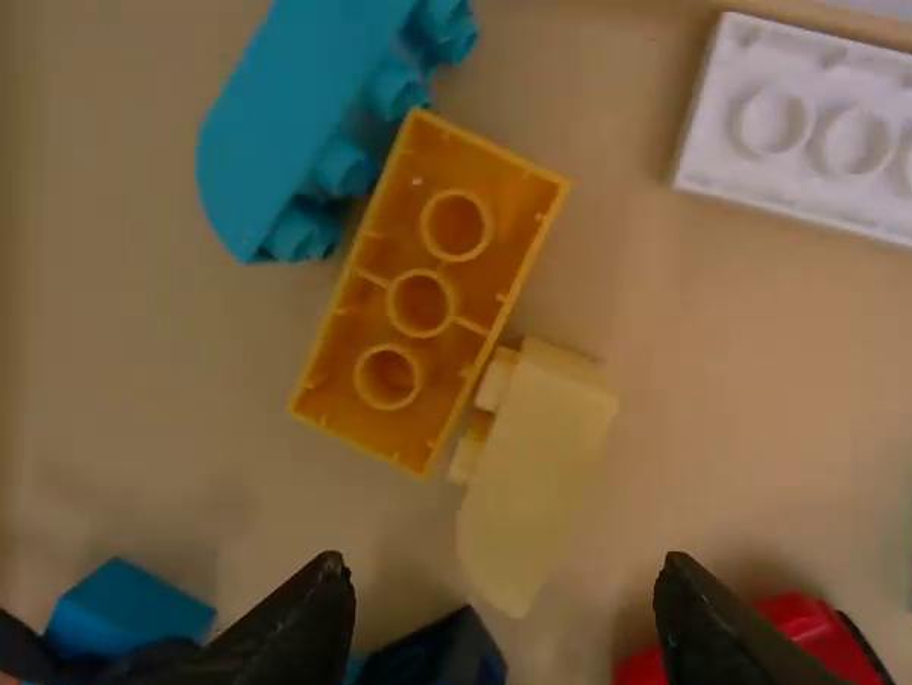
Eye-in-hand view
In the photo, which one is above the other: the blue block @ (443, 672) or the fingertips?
The fingertips appear above the blue block @ (443, 672) in the photo.

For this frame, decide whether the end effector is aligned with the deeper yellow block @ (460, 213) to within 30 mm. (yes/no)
no

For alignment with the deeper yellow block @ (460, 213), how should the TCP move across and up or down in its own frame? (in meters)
It's 0.008 m left and 0.050 m up.

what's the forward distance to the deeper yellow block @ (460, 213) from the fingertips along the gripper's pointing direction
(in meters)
Estimated 0.045 m.

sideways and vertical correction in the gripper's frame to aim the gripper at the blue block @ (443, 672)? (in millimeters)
Aligning the claw with the blue block @ (443, 672) in gripper coordinates takes 12 mm left and 43 mm down.

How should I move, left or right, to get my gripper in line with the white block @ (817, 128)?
Right, no doubt.

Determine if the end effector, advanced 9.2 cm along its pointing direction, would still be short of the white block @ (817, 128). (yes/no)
no

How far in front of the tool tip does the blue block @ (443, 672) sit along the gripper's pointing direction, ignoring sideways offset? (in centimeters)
1.7 cm more.

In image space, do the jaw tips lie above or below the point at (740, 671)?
In the image, the jaw tips are above the point at (740, 671).

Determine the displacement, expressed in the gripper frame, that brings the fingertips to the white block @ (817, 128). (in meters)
Shift 0.062 m right, 0.065 m up and 0.053 m forward.

